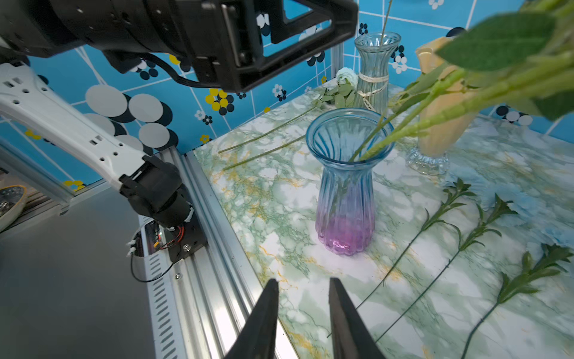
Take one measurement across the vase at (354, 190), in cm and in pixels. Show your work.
Actual size ≈ 21.2 cm
Edges: (346, 108), (361, 250)
Size in pixels = √((361 - 346)² + (250 - 108)²) = 143 px
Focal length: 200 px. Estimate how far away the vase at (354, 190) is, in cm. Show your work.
Distance = focal length · actual size / size in pixels = 200 · 21.2 / 143 = 29.7 cm
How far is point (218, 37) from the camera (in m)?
0.118
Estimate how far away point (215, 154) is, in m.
0.605
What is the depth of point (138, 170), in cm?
34.6
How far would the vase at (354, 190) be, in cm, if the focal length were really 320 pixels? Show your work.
Distance = focal length · actual size / size in pixels = 320 · 21.2 / 143 = 47.4 cm
